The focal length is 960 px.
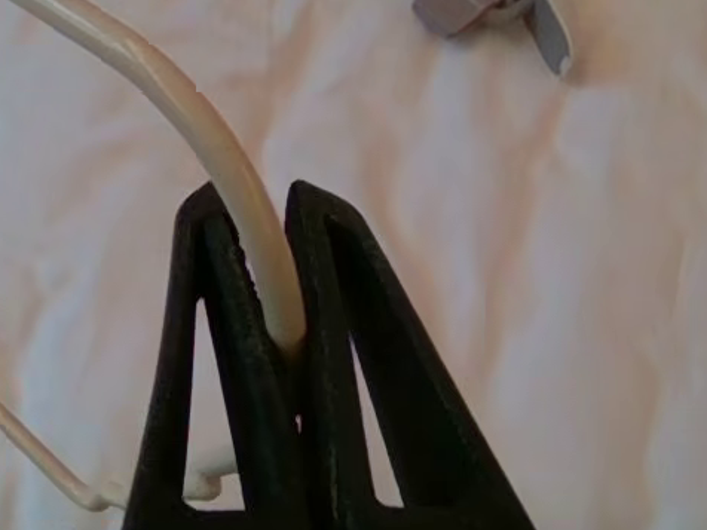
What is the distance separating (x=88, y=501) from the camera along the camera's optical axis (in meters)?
0.366

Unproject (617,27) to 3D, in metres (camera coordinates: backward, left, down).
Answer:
(-0.479, -0.123, -0.114)

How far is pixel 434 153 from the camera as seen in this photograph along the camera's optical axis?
44.1 cm

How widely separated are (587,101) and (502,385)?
14.6 cm

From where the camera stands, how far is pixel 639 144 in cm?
45.2

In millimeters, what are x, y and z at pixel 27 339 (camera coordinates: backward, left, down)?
(-389, 139, 32)

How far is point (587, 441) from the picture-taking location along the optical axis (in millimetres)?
394

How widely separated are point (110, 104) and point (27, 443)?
16.3 cm

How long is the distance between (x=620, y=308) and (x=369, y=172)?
0.393 feet

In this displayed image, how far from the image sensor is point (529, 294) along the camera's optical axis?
0.417 m

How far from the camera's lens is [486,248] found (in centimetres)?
42.5

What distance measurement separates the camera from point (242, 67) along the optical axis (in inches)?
17.80

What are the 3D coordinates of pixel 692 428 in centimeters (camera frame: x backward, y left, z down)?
(-40.0, -13.0, 6.4)

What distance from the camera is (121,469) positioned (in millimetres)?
371

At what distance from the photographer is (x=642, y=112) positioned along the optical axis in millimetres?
460
